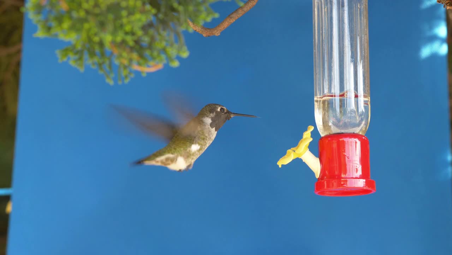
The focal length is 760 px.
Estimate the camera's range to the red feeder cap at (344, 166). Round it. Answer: 0.54 meters.
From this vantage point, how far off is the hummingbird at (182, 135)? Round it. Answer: 0.61 meters.
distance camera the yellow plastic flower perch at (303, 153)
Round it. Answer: 0.55 meters.
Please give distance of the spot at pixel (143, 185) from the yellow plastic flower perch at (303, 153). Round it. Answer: 0.19 meters.
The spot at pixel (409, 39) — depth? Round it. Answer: 0.72 meters.
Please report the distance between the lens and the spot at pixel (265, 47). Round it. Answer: 0.71 meters.
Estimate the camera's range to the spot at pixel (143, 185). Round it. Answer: 0.69 meters.
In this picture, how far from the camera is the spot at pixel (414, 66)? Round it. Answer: 0.72 meters.
